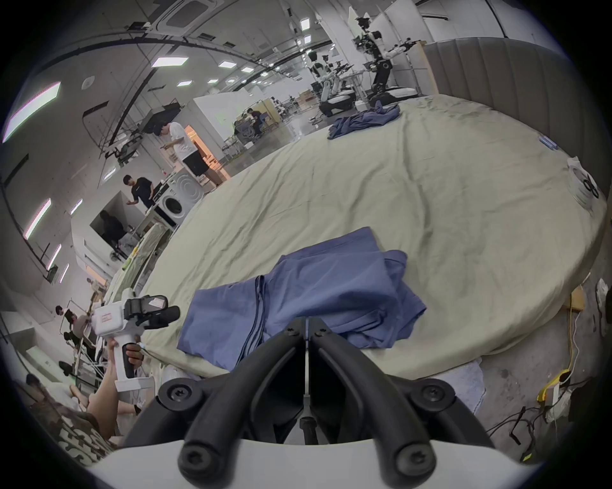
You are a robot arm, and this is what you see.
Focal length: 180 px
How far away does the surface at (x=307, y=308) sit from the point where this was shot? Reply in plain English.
The surface at (x=307, y=308) has a depth from the camera of 8.3 inches.
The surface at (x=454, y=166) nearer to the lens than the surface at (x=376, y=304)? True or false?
false
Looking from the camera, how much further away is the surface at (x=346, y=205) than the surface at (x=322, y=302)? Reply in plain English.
Compared with the surface at (x=322, y=302), the surface at (x=346, y=205) is farther from the lens by 6.1 inches.
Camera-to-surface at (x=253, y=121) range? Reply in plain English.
The distance from the camera to the surface at (x=253, y=121) is 220.4 inches.
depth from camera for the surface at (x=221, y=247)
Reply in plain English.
From the lens, the surface at (x=221, y=247) is about 19.8 inches away.
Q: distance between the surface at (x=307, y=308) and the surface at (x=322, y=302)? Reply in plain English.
The distance of the surface at (x=307, y=308) from the surface at (x=322, y=302) is about 0.8 inches.
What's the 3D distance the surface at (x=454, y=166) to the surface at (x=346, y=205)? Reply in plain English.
A straight line from the surface at (x=454, y=166) to the surface at (x=346, y=205) would be 10.3 inches long.
